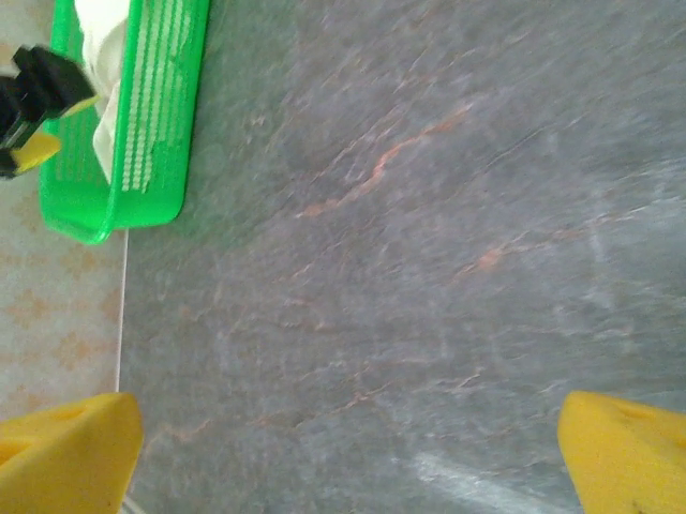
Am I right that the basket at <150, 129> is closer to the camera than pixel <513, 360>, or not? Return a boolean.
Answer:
False
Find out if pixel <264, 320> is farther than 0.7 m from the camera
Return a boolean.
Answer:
False
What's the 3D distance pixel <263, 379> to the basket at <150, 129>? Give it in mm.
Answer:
Pixel <263, 379> and the basket at <150, 129> sit about 291 mm from each other.
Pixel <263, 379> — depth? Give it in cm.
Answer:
Measured from the camera, pixel <263, 379> is 40.6 cm away.
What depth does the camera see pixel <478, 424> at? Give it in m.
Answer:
The range from the camera to pixel <478, 424> is 0.269 m.
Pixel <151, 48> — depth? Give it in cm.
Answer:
In this image, the depth of pixel <151, 48> is roughly 43.3 cm.
